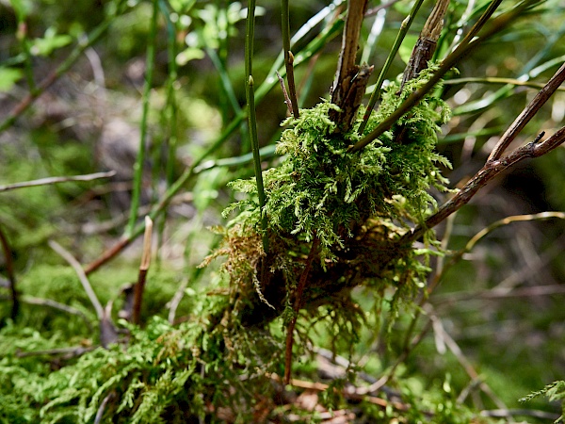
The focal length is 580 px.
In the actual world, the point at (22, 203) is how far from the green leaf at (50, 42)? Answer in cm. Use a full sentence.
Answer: The point at (22, 203) and the green leaf at (50, 42) are 17.1 centimetres apart.
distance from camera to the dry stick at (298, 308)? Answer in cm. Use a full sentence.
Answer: The distance from the camera to the dry stick at (298, 308) is 22.3 centimetres.
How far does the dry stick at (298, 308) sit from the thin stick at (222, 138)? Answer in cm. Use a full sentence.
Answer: The estimated distance from the dry stick at (298, 308) to the thin stick at (222, 138) is 11.0 centimetres.
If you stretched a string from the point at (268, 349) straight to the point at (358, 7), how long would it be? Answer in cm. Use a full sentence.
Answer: The Euclidean distance from the point at (268, 349) to the point at (358, 7) measures 14.1 centimetres.
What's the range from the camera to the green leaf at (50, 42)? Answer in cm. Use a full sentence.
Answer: The green leaf at (50, 42) appears at a camera distance of 39.1 centimetres.
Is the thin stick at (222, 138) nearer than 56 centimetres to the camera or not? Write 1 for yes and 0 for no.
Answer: 1
